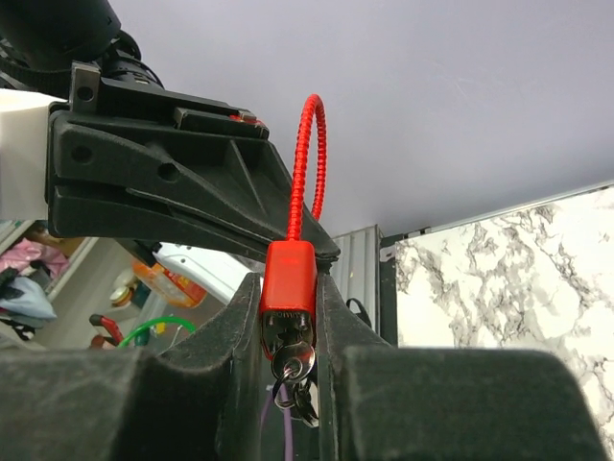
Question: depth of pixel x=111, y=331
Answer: Roughly 78.8 cm

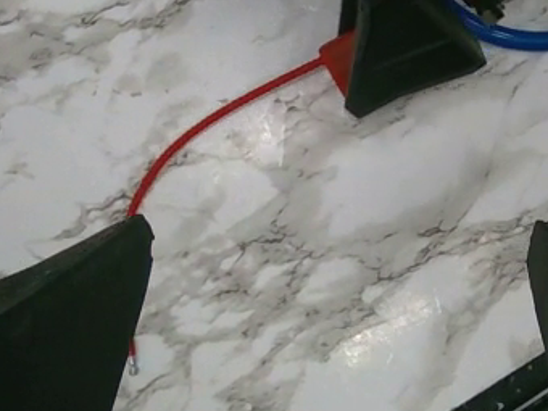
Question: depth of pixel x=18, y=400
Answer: Roughly 10.4 cm

